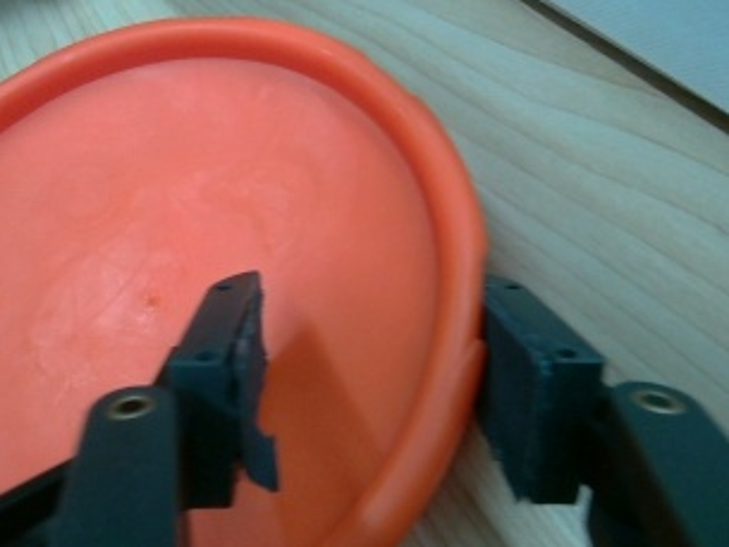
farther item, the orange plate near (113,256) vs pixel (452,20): pixel (452,20)
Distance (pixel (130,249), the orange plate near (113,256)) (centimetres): 0.4
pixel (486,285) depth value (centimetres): 8.9
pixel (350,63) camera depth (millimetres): 109
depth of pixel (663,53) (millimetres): 139
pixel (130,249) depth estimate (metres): 0.109
